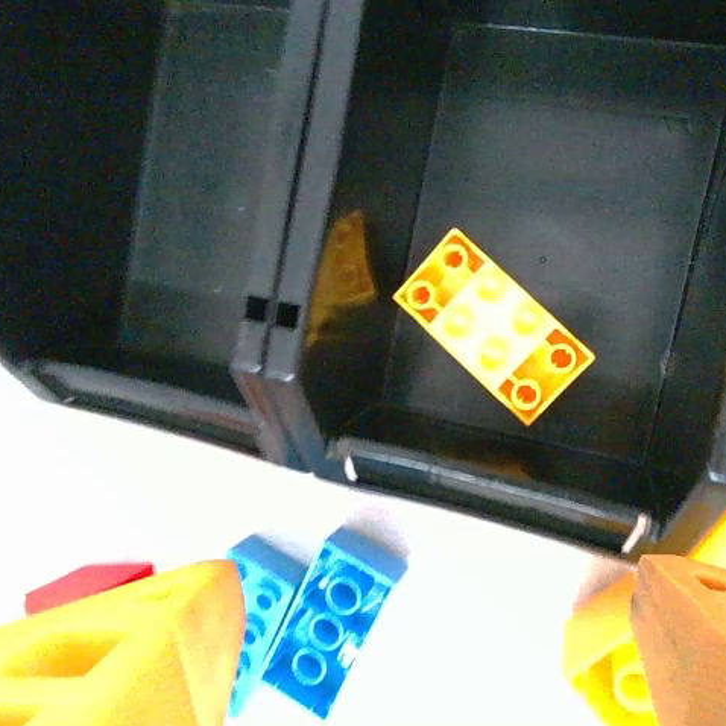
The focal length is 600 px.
- A gripper sweeps horizontally across the image from the right edge to the left edge. Which does it pass first, the blue lego at (x=350, y=580) or the red lego at (x=93, y=577)?
- the blue lego
- Which direction should the yellow block at (x=460, y=296) be nudged, right or left, to bring it sideways toward the blue lego at (x=350, y=580) in the picture?
- left
- Approaching the red lego at (x=93, y=577) to sweep it apart from the yellow block at (x=460, y=296): come at it from the left or right, in camera terms?
- right
